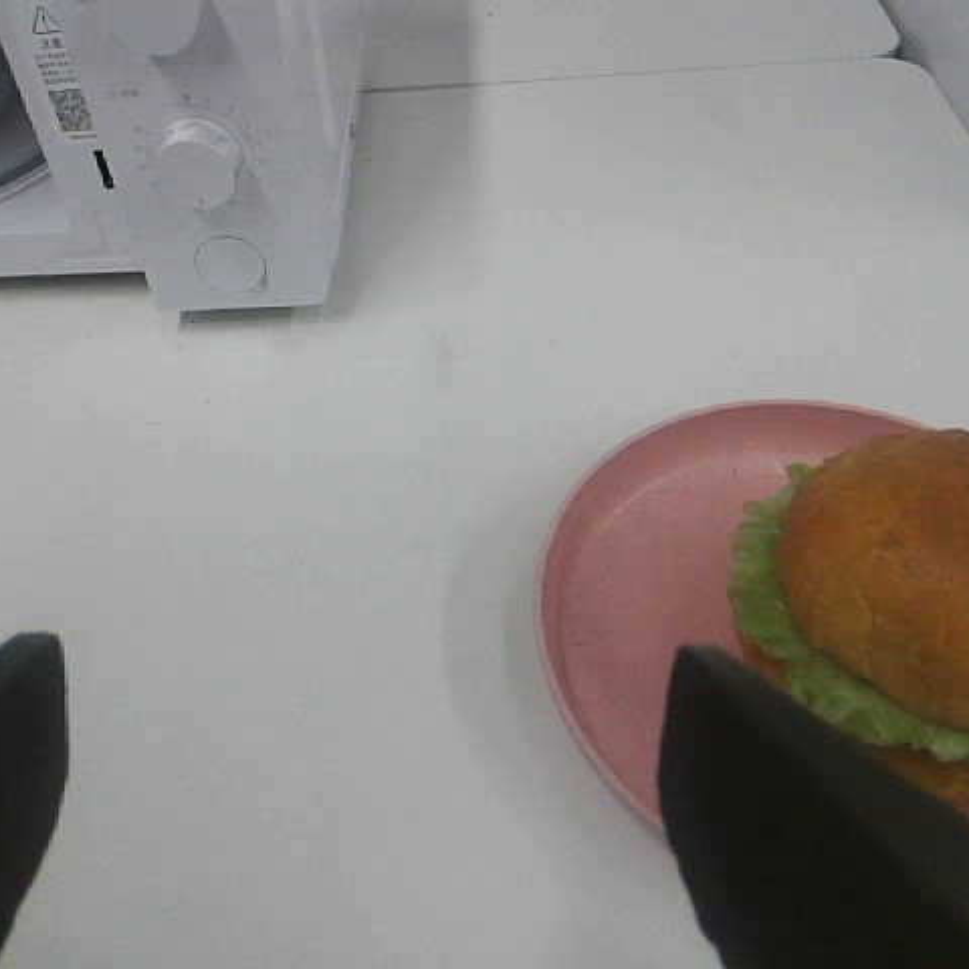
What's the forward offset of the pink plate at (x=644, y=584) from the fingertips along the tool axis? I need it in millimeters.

Looks like 247mm.

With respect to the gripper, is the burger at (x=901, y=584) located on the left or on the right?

From what I can see, right.

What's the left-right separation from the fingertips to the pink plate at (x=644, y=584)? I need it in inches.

Just about 4.4in to the right.

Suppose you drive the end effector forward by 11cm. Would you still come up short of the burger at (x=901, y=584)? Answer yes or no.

Yes.

